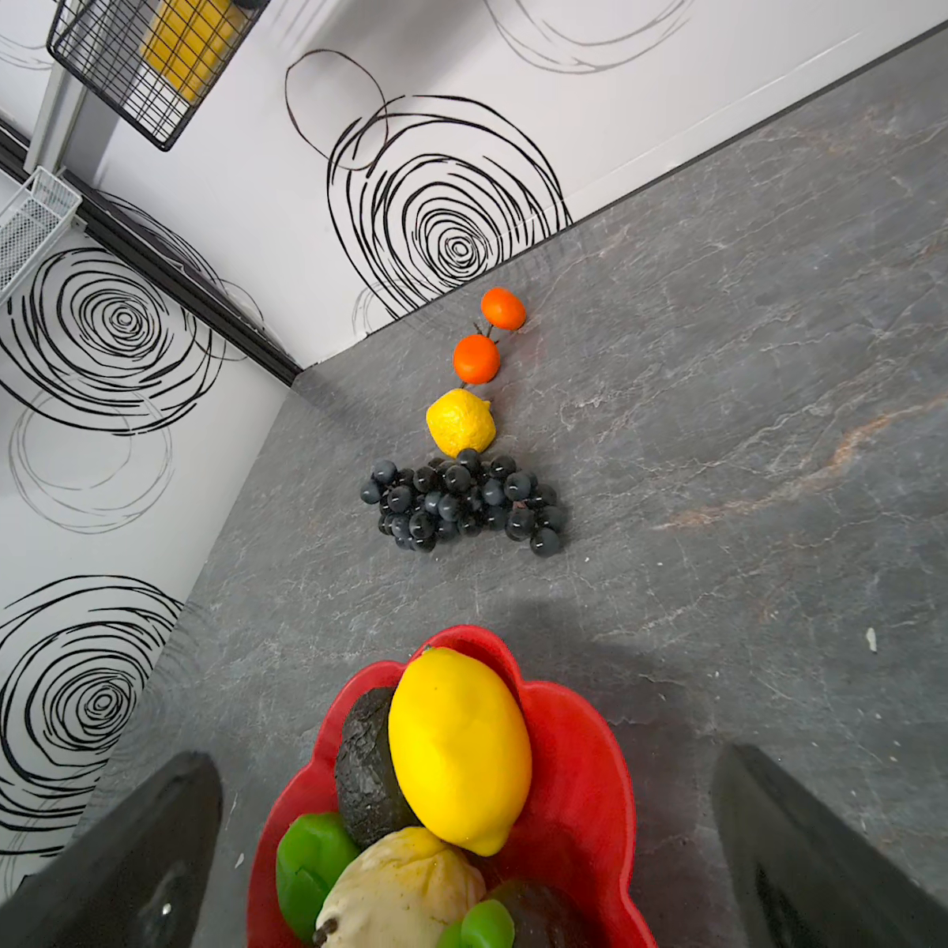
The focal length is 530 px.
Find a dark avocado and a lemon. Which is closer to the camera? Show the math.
Dark avocado: pixel (373, 804), depth ≈ 27.5 cm
Lemon: pixel (462, 426), depth ≈ 42.3 cm
Depths: 27.5 < 42.3
Closer: dark avocado
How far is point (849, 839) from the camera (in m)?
0.070
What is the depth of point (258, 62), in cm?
55.8
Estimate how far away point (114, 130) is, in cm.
68.7
